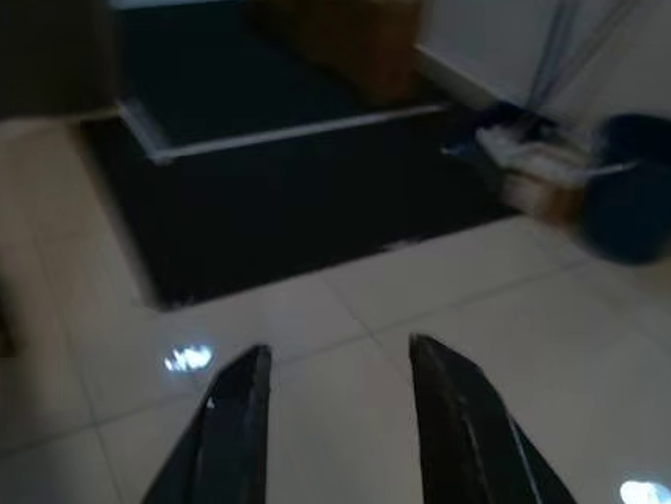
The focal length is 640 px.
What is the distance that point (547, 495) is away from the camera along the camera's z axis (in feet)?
0.24

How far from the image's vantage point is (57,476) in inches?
35.98

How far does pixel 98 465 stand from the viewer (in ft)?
3.07

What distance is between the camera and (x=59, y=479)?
91.0 centimetres

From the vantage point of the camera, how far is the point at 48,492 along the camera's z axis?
89.2 cm

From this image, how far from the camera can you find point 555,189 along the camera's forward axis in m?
1.51

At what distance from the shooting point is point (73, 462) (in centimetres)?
93.5

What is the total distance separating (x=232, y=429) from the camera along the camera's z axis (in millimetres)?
81

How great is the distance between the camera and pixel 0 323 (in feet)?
3.39
